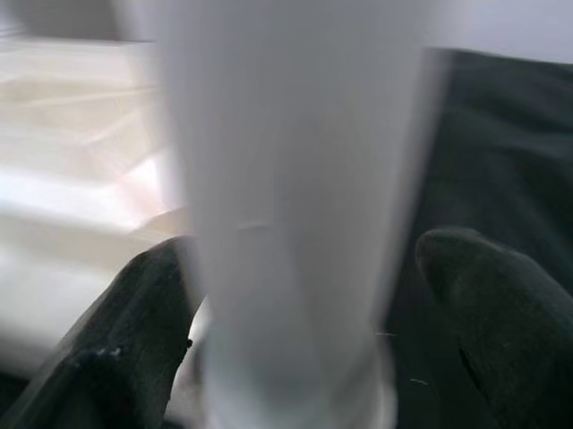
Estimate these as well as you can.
the spot at x=143, y=412 camera range - 62 mm
the spot at x=208, y=394 camera depth - 83 mm
true distance the spot at x=492, y=273 to the spot at x=208, y=394 - 68 mm
